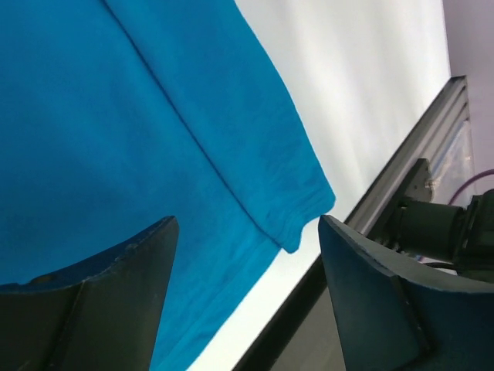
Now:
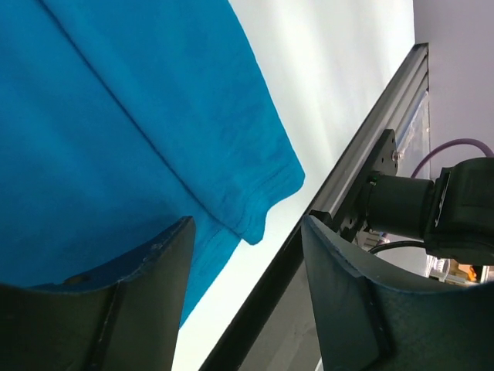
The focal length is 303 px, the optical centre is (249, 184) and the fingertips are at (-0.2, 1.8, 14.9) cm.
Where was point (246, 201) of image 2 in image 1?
[285, 218]
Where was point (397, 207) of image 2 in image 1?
[426, 231]
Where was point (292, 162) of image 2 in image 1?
[324, 187]
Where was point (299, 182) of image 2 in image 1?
[331, 203]
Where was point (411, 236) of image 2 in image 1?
[441, 259]
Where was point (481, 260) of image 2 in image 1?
out of view
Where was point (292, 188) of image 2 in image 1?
[324, 208]
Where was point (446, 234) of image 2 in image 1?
[474, 257]
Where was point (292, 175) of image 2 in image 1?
[324, 198]
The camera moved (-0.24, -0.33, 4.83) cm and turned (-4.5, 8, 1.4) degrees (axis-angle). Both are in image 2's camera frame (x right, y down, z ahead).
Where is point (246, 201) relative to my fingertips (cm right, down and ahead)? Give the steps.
In image 1: (285, 218)
Lens distortion: small
Without the rotation = (285, 218) rotated by (4.5, -8, -1.4) degrees = (243, 194)
Disparity in y = 194 - 201 = -7 px, too small to triangulate
Estimated depth ≈ 18.3 cm
Right of the camera = (x - centre x) * depth / focal length = (246 - 249) * 18.3 / 303 = -0.2 cm
Down from the camera = (y - centre y) * depth / focal length = (201 - 184) * 18.3 / 303 = 1.0 cm
From the fingertips = (right, down, depth) - fingertips = (-0.2, 1.0, 18.3) - (-0.2, 1.8, 14.9) = (0.0, -0.8, 3.4) cm
Would closing now pinch that exact spot? no
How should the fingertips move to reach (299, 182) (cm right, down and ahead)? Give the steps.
In image 1: (331, 203)
Lens distortion: small
Without the rotation = (331, 203) rotated by (4.5, -8, -1.4) degrees = (287, 178)
Disparity in x = 287 - 299 = -12 px
Pixels from centre = 287 - 249 = 38 px
Depth = (focal length * move right - pixels from centre * move ahead) / disparity = (303 * (-0.24) - 38 * 4.83) / (-12) = (-72.72 - 183.54) / (-12) = -256.26 / (-12) = 21.4 cm
Right of the camera = (x - centre x) * depth / focal length = (299 - 249) * 21.4 / 303 = 3.5 cm
Down from the camera = (y - centre y) * depth / focal length = (182 - 184) * 21.4 / 303 = -0.1 cm
From the fingertips = (right, down, depth) - fingertips = (3.5, -0.1, 21.4) - (-0.2, 1.8, 14.9) = (3.7, -1.9, 6.5) cm
Would closing now pinch that exact spot? no
